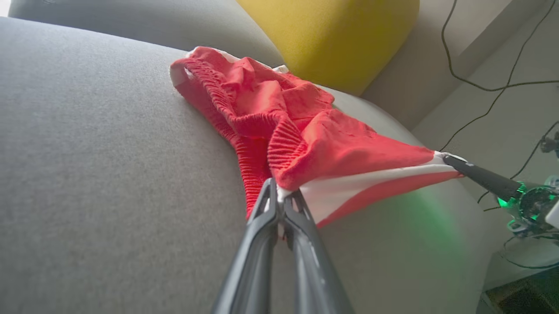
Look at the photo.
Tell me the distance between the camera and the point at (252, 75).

about 19.5 centimetres

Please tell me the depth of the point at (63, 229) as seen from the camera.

about 9.8 centimetres

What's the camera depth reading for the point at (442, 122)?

about 81.5 centimetres

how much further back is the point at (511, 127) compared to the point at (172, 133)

about 49.3 centimetres

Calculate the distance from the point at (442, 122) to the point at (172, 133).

about 97.3 centimetres

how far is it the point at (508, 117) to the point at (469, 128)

about 11.1 centimetres

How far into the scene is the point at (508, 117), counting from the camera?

about 66.4 centimetres

